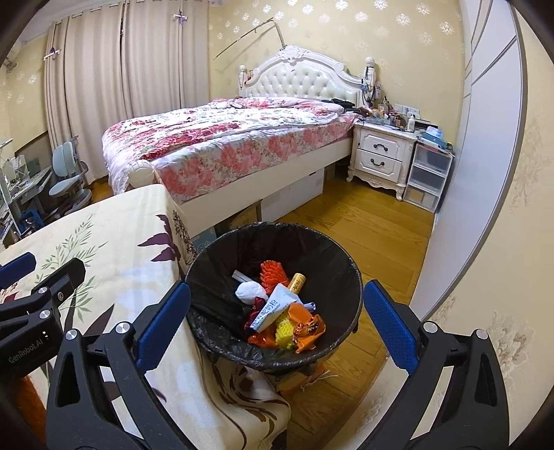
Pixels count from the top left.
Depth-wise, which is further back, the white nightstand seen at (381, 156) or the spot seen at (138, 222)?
white nightstand
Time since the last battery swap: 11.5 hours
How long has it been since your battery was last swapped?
11.5 hours
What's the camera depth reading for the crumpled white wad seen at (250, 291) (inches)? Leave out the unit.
14.5
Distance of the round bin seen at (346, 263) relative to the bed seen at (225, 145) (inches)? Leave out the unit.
27.7
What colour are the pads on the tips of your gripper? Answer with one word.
Blue
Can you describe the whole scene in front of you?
I'm looking into a bedroom with a large bed, a wooden floor, pale curtains and a white nightstand beside the headboard. In front of me is a round black container lined with dark plastic and holding a mix of crumpled, colourful items. It sits next to a surface covered with a leaf-patterned cloth, and there's an office chair on the far left.
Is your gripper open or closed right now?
It's open.
